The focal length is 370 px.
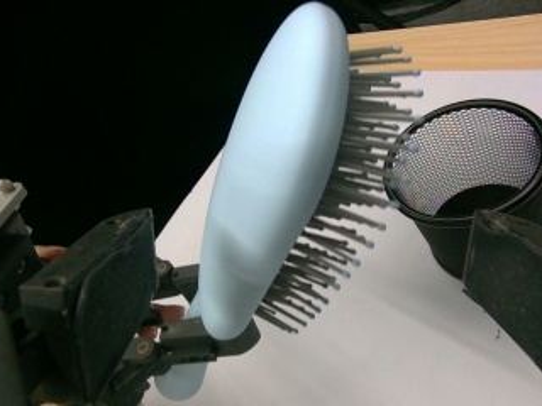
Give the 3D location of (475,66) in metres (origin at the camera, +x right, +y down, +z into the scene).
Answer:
(0.220, -0.147, 0.391)

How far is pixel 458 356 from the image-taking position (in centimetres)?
24.4

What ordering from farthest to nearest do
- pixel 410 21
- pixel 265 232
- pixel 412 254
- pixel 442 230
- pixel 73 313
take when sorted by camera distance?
pixel 410 21 > pixel 412 254 > pixel 442 230 > pixel 265 232 > pixel 73 313

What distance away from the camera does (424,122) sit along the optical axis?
0.782ft

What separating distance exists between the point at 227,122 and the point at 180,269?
4.135 feet

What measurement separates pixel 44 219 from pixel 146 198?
12.14 inches

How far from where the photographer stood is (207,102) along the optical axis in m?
1.321

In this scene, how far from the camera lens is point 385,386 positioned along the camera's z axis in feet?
0.856

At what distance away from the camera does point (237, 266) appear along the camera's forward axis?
0.356ft

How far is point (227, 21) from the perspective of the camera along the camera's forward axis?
1.277 metres

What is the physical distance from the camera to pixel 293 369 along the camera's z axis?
1.016ft

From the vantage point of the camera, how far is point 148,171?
4.103 ft

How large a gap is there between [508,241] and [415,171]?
0.186m

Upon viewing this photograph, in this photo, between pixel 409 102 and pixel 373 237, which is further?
pixel 409 102

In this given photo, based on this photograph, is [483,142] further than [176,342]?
Yes

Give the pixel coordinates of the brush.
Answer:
(275, 170)

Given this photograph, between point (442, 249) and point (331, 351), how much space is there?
12.6 centimetres

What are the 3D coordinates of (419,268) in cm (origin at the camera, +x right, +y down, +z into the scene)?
(11.8, 5.2, 29.1)
